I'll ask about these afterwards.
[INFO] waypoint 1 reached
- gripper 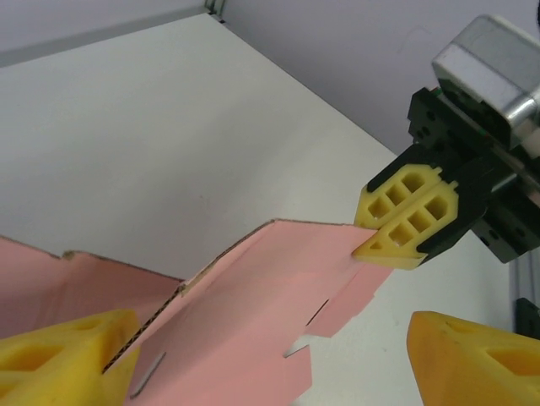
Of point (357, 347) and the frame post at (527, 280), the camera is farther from the frame post at (527, 280).
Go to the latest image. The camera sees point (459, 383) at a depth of 6.9 cm.
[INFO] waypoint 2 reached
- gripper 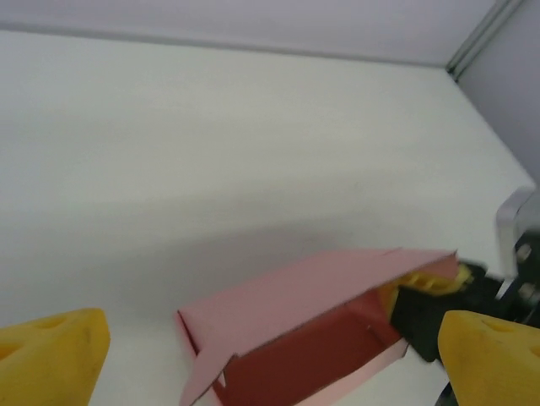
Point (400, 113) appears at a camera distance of 53.5 cm.
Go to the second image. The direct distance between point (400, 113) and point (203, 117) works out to 32.1 cm.
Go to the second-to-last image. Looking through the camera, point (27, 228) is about 28.5 cm away.
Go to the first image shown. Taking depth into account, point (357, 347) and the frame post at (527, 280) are 37.1 cm apart.
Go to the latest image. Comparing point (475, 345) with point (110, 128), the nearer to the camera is point (475, 345).
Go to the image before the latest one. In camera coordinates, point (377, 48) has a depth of 55.7 cm.
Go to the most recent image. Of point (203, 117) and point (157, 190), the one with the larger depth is point (203, 117).
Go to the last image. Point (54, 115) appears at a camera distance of 36.1 cm.
